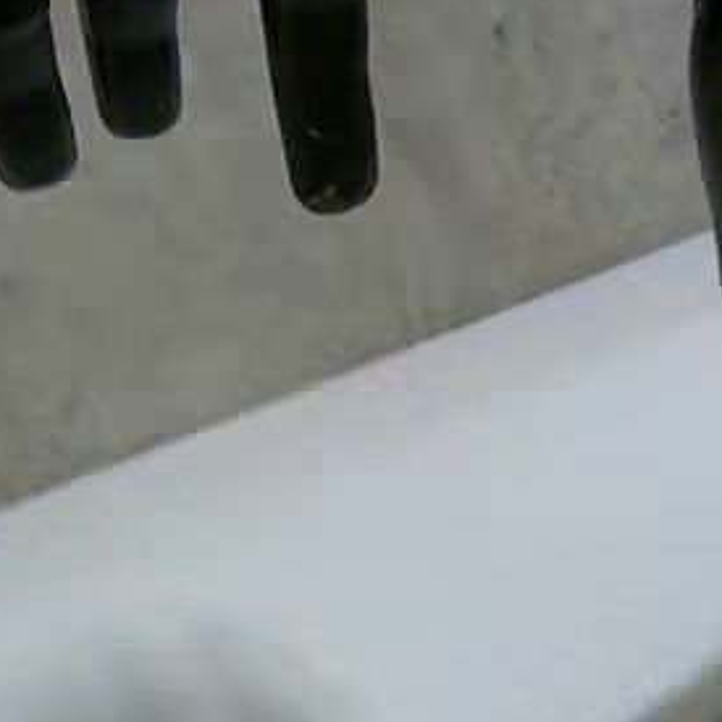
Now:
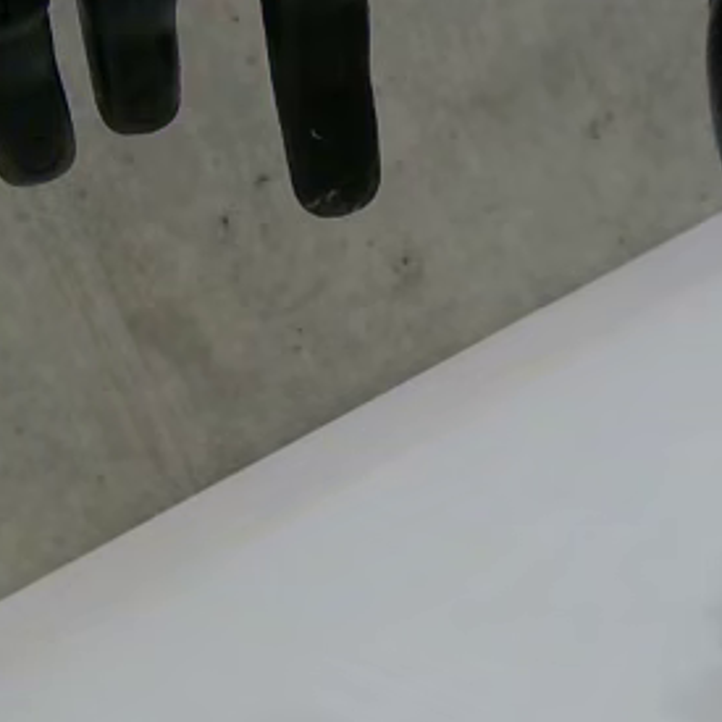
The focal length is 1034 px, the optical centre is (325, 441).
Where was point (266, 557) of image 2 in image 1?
[587, 392]
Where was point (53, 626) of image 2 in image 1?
[306, 449]
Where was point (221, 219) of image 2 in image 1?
[497, 27]
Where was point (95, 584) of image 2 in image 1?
[341, 413]
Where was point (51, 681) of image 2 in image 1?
[339, 500]
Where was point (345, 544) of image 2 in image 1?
[700, 382]
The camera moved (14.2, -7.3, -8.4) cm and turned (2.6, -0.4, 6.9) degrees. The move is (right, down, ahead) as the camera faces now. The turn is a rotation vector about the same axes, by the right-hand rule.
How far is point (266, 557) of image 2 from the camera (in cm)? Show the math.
In image 1: (587, 392)
Lens distortion: small
Corrected for the turn = (587, 392) rotated by (-2.6, 0.4, -6.9) degrees = (589, 407)
Parallax in x = 589 - 266 = 323 px
Pixels from centre = 589 - 325 = 264 px
Depth = (focal length × move right - pixels from centre × move ahead) / parallax = (1034 × 14.2 - 264 × (-8.4)) / 323 = (14682.8 - (-2217.6)) / 323 = 16900.4 / 323 = 52.3 cm
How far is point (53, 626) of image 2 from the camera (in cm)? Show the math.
In image 1: (306, 449)
Lens distortion: small
Corrected for the turn = (306, 449) rotated by (-2.6, 0.4, -6.9) degrees = (317, 498)
Parallax in x = 317 - 53 = 264 px
Pixels from centre = 317 - 325 = -8 px
Depth = (focal length × move right - pixels from centre × move ahead) / parallax = (1034 × 14.2 - (-8) × (-8.4)) / 264 = (14682.8 - 67.2) / 264 = 14615.6 / 264 = 55.4 cm
